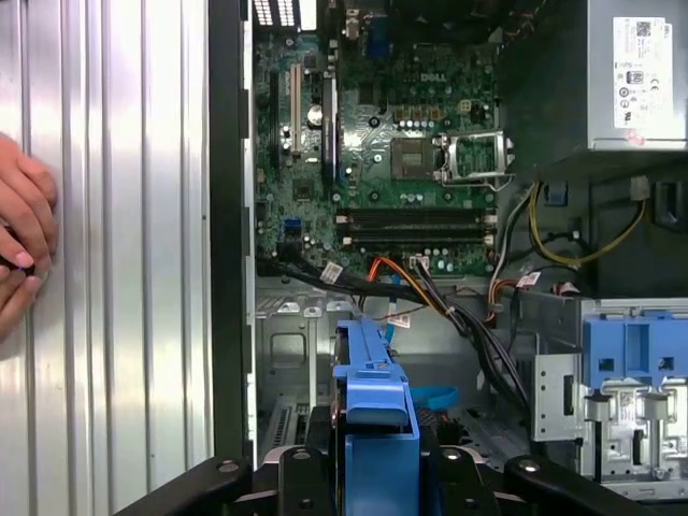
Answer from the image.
Input: Farther one, the spot at pixel (x=574, y=389) or the spot at pixel (x=369, y=362)?
Output: spot at pixel (x=574, y=389)
Input: Roughly how far is the spot at pixel (x=542, y=431) from the spot at pixel (x=27, y=206) in the actual scene? Give it in meters. Round it. Digits only.
Output: 0.48
Input: Looking at this photo, what's the depth of the spot at pixel (x=284, y=490)? Give it in meters. Round it. Digits only.
Output: 0.09
Input: Kindly provide the distance between the spot at pixel (x=133, y=392) and the spot at pixel (x=574, y=389). Give it in meters. Round it. Digits only.
Output: 0.41
Input: Please report the distance between the lens and the spot at pixel (x=298, y=497). Give it in meters. Round it. Digits only.
Output: 0.09
Input: What's nearer the camera in this picture, the spot at pixel (x=133, y=392) or the spot at pixel (x=542, y=431)?
Output: spot at pixel (x=542, y=431)
Input: Camera distance of the spot at pixel (x=27, y=206)? Give it in meters. Round it. Digits only.
Output: 0.40
